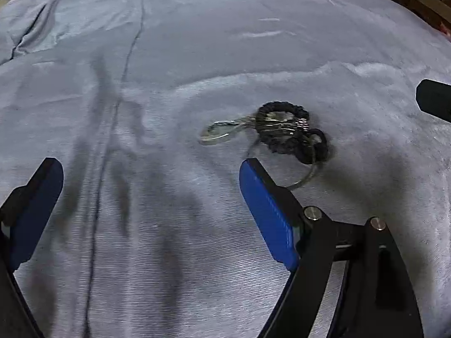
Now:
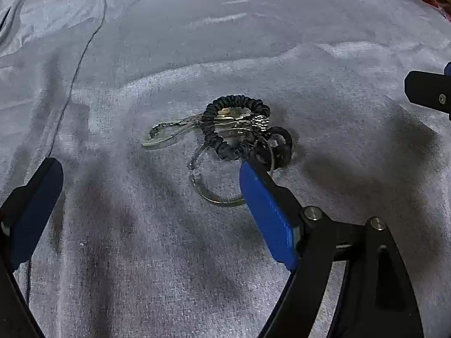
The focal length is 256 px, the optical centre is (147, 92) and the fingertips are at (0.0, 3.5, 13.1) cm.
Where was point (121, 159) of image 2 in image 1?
[181, 152]
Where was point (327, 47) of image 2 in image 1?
[350, 66]
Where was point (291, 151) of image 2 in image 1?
[327, 149]
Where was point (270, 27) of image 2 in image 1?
[304, 45]
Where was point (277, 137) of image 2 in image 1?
[315, 137]
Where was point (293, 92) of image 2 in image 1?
[325, 102]
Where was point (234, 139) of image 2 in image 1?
[282, 137]
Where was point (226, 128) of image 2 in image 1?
[274, 128]
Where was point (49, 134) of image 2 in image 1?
[107, 128]
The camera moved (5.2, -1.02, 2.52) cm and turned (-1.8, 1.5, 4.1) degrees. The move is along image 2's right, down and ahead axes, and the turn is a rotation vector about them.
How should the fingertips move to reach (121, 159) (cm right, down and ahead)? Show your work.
In image 1: (181, 152)
Lens distortion: small
With the camera's turn undone = (181, 152) rotated by (1.8, -1.5, -4.1) degrees = (178, 141)
Parallax in x = 178 - 121 = 57 px
Pixels from centre = 178 - 147 = 31 px
Depth = (focal length × move right - pixels from centre × move ahead) / parallax = (256 × 5.2 - 31 × 2.52) / 57 = (1331.2 - 78.12) / 57 = 1253.08 / 57 = 22.0 cm
Right of the camera ≈ -2.3 cm
Down from the camera ≈ 5.9 cm
Offset = (right, down, depth) - fingertips = (-2.3, 5.9, 22.0) - (0.0, 3.5, 13.1) = (-2.3, 2.4, 8.9) cm
Between the fingers? no
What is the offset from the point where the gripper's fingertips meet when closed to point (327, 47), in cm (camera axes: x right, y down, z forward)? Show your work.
In image 1: (350, 66)
Lens distortion: too large to triangulate
Depth ≈ 23.3 cm
Right of the camera ≈ 20.1 cm
Down from the camera ≈ -5.0 cm
Offset = (right, down, depth) - fingertips = (20.1, -5.0, 23.3) - (0.0, 3.5, 13.1) = (20.1, -8.5, 10.2) cm
Between the fingers? no
